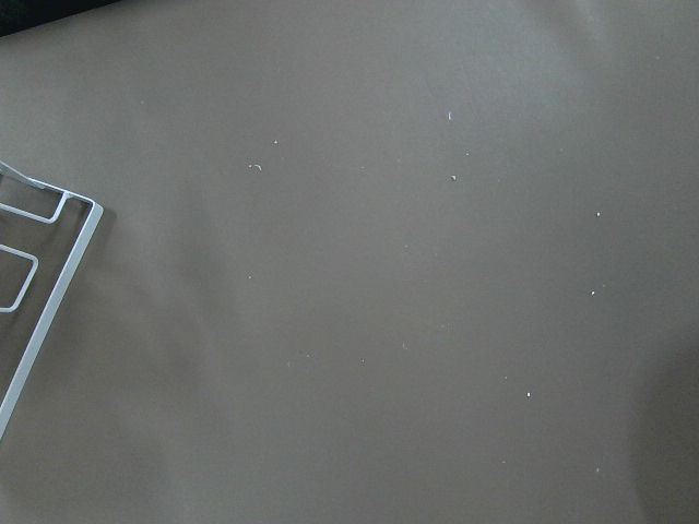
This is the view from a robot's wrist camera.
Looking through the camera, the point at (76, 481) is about 35.7 cm away.
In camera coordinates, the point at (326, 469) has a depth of 36.0 cm.
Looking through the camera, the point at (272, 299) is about 38.6 cm away.
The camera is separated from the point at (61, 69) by 42.6 cm.
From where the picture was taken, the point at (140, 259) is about 39.2 cm away.
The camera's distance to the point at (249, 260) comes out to 39.2 cm.
